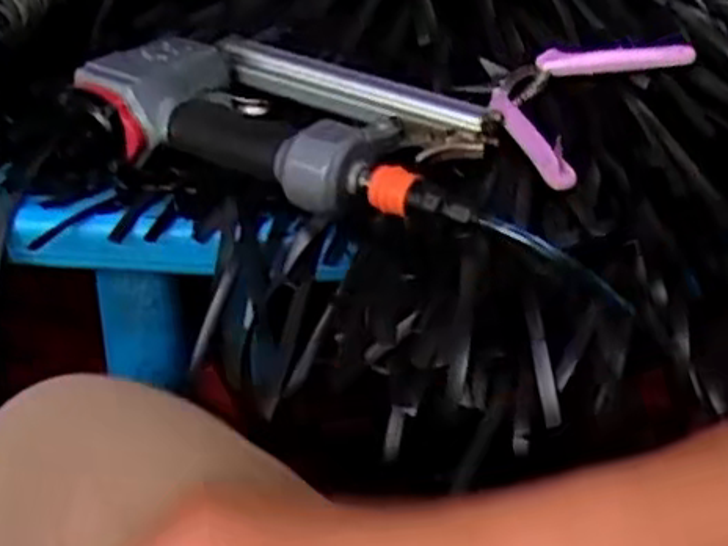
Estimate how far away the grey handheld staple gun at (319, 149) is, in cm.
65.3
